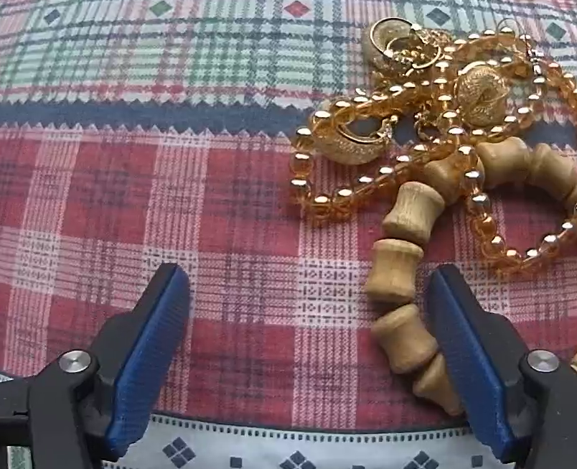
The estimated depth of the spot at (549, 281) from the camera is 0.114m.
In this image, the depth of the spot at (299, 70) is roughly 0.137m.
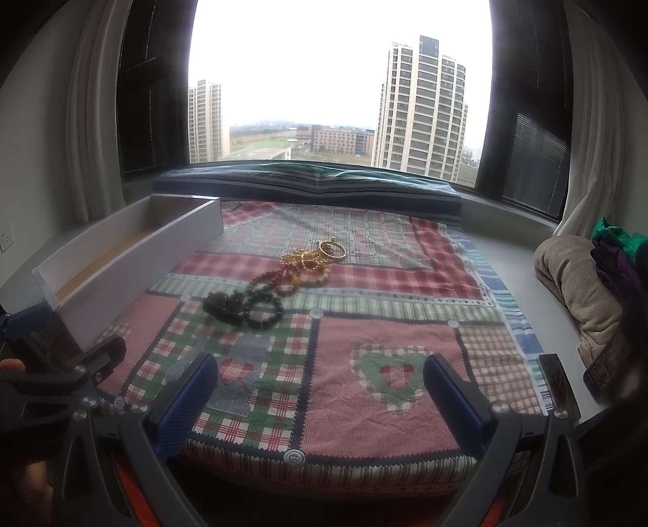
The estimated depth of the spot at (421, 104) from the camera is 0.708m.
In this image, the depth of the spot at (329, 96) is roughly 0.737m.
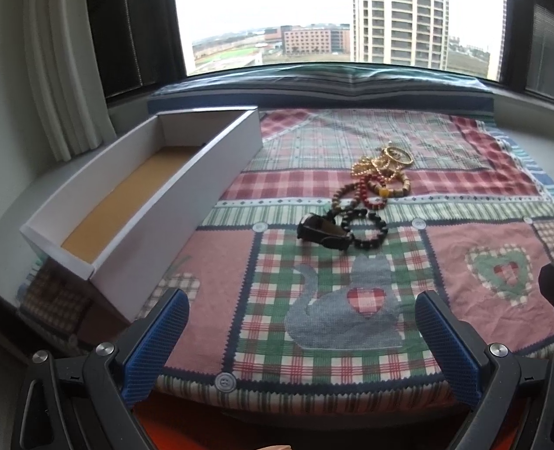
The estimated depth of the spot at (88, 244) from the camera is 0.420m.
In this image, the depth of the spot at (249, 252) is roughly 0.368m.
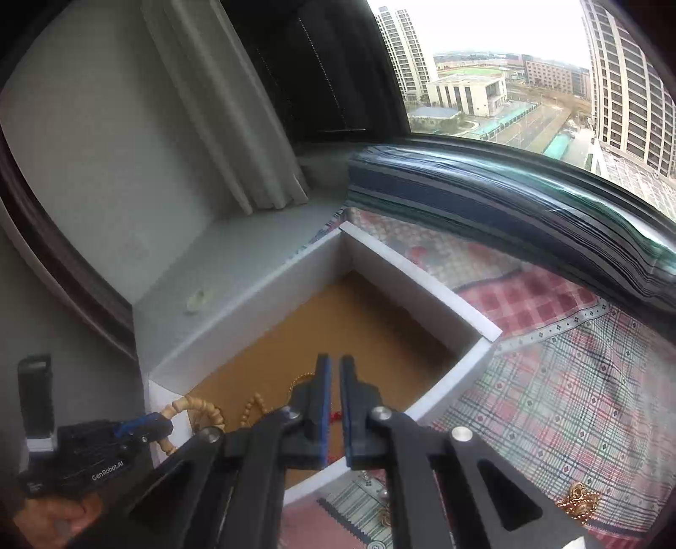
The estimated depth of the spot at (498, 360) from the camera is 0.292m.
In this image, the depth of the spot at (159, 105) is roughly 0.562m.
